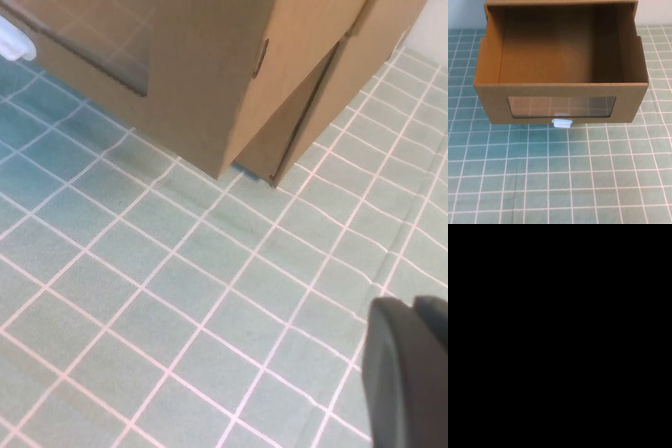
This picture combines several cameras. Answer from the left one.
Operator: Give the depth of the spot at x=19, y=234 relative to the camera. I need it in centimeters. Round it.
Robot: approximately 38 cm
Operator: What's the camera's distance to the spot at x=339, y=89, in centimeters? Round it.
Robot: approximately 45 cm
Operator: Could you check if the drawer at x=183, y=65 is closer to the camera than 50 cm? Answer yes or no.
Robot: yes
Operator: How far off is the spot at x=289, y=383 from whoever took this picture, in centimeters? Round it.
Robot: approximately 36 cm
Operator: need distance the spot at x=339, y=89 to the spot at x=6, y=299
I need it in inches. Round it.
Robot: approximately 12 in
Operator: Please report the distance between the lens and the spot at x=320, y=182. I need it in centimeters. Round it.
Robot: approximately 49 cm
